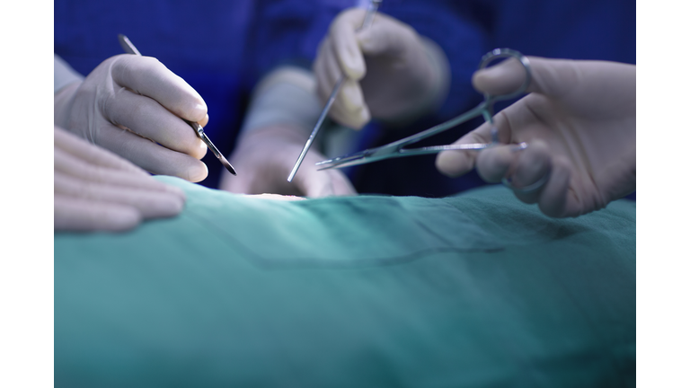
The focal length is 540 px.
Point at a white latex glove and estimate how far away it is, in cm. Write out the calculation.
Location: (558, 134)
Opposite edges: (437, 155), (633, 123)
Size in pixels = √((633 − 437)² + (155 − 123)²) = 199 px
Physical size ≈ 13.0 cm
Depth = focal length × physical size / size in pixels = 540 × 13.0 / 199 = 35.3 cm
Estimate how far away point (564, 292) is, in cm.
32.2
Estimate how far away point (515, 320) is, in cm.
30.5
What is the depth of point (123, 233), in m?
0.28
